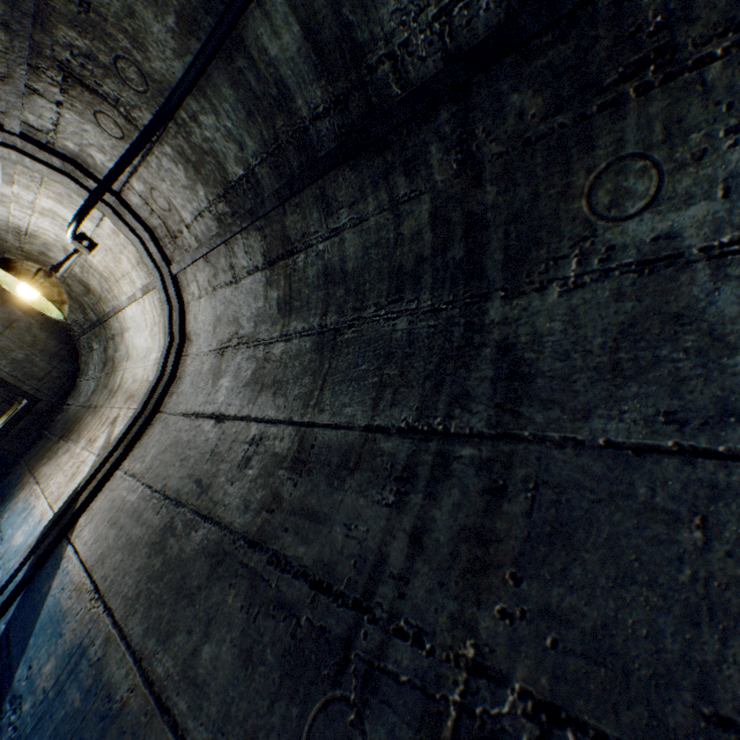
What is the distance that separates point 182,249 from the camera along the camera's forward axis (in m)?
1.97

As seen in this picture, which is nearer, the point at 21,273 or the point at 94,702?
the point at 94,702

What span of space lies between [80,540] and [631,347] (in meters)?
2.08

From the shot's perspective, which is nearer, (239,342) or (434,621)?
(434,621)

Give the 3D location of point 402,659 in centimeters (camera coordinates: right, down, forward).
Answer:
(5, 43, 55)

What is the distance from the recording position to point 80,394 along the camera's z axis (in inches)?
161

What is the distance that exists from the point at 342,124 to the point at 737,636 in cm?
129

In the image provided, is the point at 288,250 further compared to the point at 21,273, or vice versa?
the point at 21,273

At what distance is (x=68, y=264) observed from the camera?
2.55 meters

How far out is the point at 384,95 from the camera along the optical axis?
3.17 feet

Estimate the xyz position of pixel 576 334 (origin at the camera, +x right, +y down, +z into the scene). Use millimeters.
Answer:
(372, -64, 667)

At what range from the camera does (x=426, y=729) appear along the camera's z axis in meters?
0.49

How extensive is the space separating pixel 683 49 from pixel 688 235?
31 cm

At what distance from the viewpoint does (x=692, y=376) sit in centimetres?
53

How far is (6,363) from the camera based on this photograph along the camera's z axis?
164 inches

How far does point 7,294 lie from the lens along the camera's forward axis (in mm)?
4199

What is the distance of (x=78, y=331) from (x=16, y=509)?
237 centimetres

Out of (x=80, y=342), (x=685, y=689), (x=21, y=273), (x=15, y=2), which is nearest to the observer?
(x=685, y=689)

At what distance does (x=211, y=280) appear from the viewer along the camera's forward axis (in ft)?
6.15

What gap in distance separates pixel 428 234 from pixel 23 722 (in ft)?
5.65

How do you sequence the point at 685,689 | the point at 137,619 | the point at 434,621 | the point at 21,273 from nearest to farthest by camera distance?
1. the point at 685,689
2. the point at 434,621
3. the point at 137,619
4. the point at 21,273

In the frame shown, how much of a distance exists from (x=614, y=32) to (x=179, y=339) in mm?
2156

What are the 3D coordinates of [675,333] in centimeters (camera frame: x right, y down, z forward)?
(47, -6, 56)
